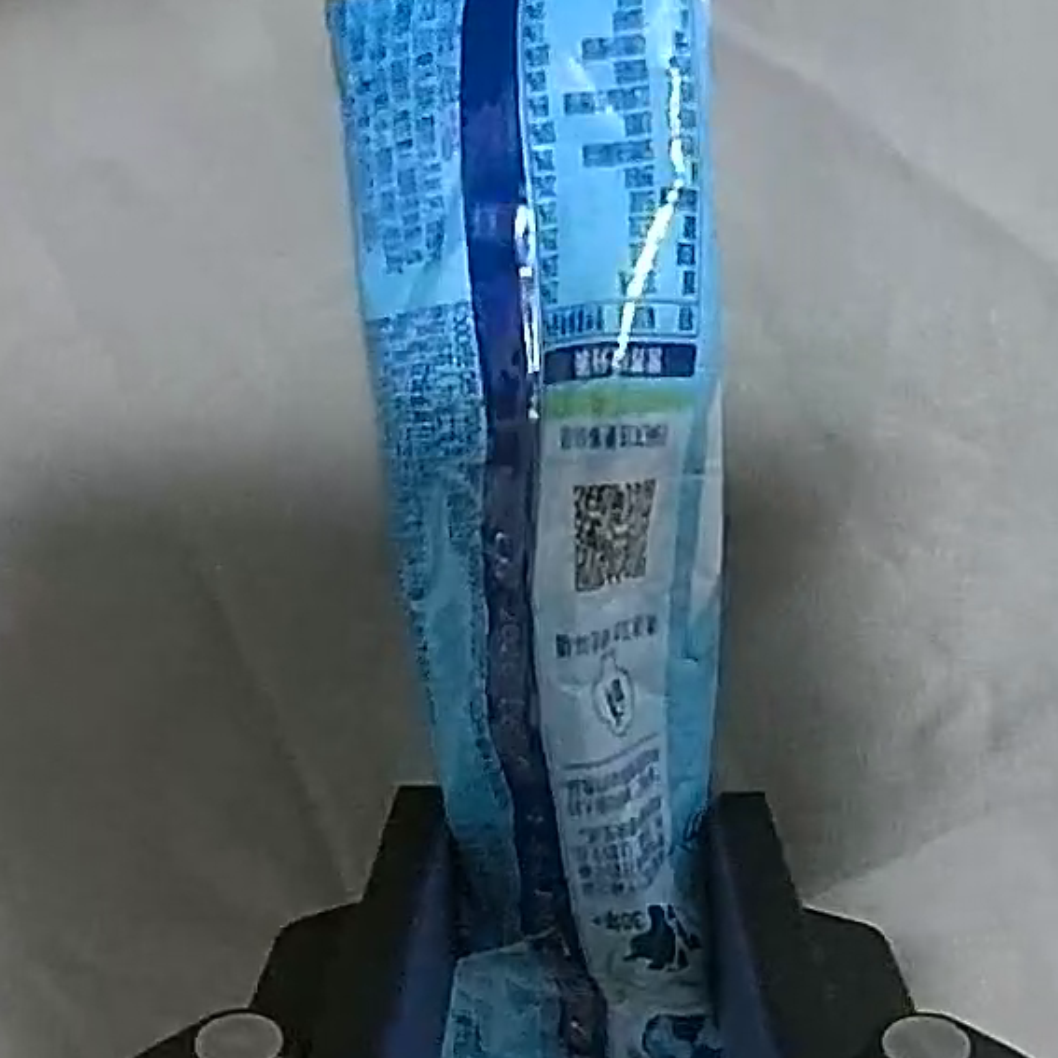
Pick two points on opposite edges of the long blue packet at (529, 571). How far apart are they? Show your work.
True size ≈ 2.7 cm
Endpoints: (401, 577), (722, 563)
Size in pixels = √((722 - 401)² + (577 - 563)²) = 321 px
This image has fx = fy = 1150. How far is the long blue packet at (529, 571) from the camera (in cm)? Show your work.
Depth = focal length · true size / size in pixels = 1150 · 2.7 / 321 = 9.7 cm
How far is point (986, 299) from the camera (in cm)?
9.7
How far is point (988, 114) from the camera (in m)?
0.095
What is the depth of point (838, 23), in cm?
9.5
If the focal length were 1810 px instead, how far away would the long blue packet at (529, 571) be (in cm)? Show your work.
Depth = focal length · true size / size in pixels = 1810 · 2.7 / 321 = 15.2 cm
